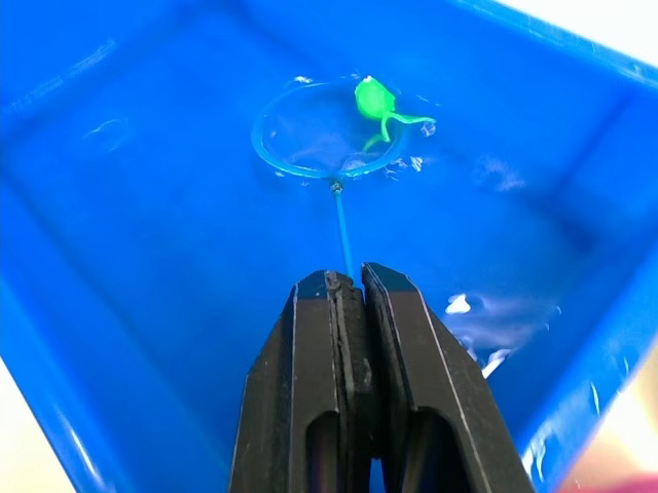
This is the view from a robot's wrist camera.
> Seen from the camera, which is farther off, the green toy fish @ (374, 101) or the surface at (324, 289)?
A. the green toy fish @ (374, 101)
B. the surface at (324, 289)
A.
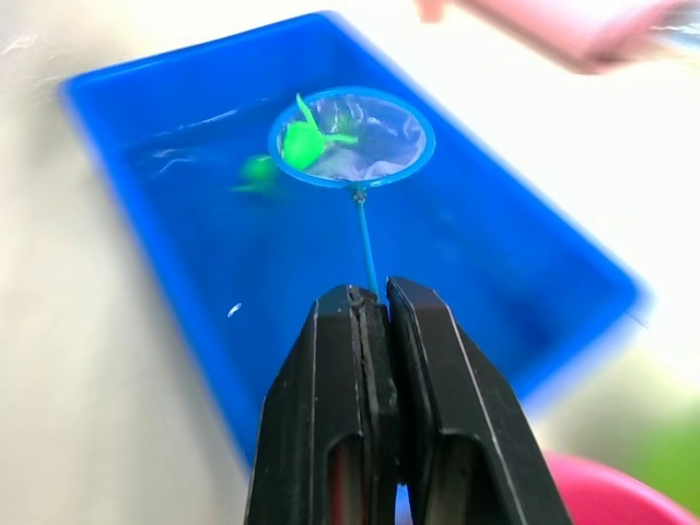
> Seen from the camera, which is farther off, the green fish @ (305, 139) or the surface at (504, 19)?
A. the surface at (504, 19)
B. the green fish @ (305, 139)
A.
